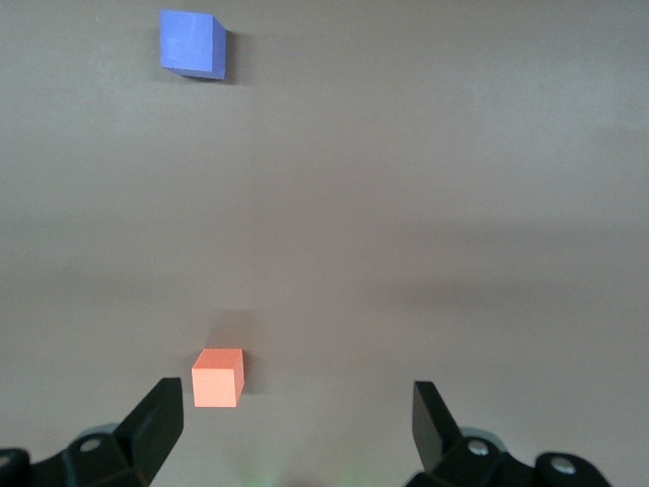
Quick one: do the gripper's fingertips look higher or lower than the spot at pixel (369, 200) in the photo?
lower
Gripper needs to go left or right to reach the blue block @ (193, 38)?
left
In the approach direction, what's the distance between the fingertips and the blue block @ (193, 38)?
31.2 cm
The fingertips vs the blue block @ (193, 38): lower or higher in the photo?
lower
